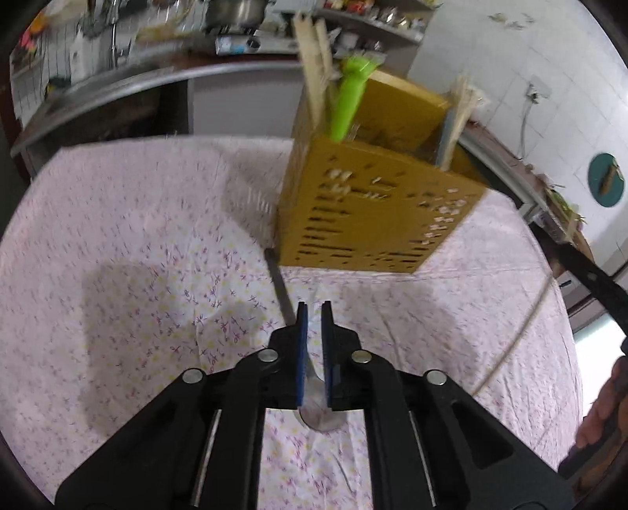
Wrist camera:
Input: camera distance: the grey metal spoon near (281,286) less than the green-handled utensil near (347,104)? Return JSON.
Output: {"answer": false}
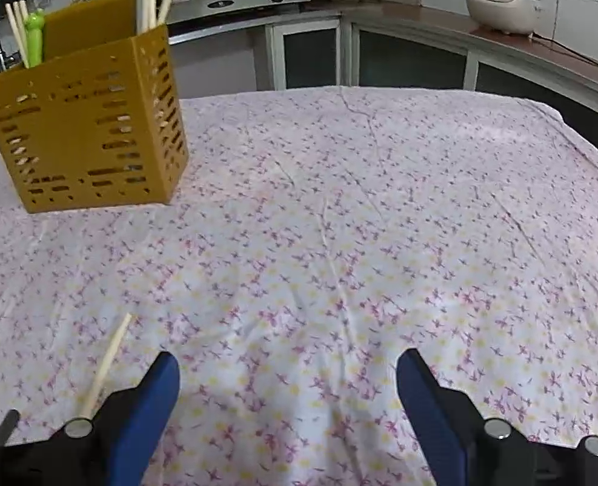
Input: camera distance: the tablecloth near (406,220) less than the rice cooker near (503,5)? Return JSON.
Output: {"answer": true}
